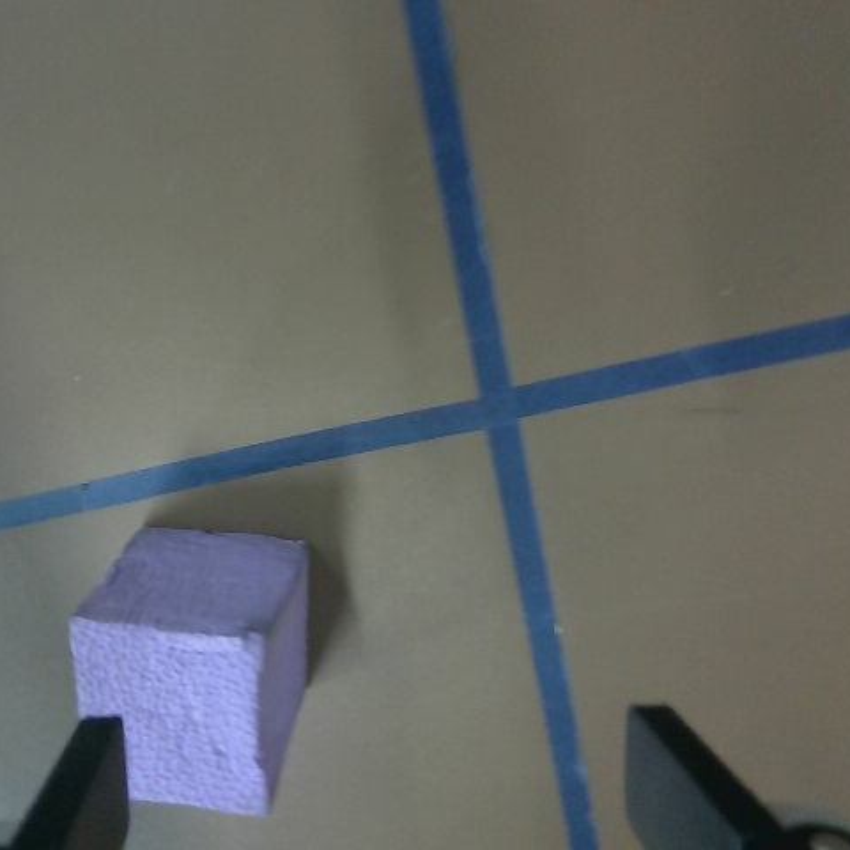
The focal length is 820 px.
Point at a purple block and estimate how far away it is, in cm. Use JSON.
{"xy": [195, 666], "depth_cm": 21.6}
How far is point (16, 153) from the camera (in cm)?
24.8
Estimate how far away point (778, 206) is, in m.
0.22
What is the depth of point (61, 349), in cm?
26.3
